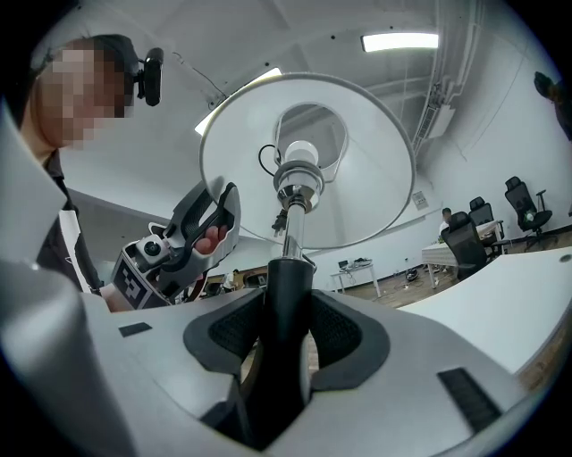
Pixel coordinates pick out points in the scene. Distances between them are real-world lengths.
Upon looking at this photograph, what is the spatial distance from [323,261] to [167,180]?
4.855m

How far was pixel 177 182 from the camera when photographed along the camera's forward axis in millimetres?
2409

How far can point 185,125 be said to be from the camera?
1.776 m

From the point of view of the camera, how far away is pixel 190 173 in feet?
8.864

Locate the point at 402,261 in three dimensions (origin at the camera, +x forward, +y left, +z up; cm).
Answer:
(337.4, -358.1, -121.5)

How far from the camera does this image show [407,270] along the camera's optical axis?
323.1cm

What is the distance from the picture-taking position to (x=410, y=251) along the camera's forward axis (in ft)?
10.848

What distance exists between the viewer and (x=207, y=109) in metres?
1.698

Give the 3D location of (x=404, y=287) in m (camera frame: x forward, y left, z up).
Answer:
(2.287, -2.618, -1.481)

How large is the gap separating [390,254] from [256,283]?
4146 millimetres

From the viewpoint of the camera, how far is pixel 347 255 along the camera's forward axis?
4110 millimetres

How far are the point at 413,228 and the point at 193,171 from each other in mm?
6483

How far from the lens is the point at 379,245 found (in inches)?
148.28

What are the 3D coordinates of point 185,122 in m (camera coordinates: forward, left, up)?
(1.733, 1.874, 1.820)

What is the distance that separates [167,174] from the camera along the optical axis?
214.2 centimetres
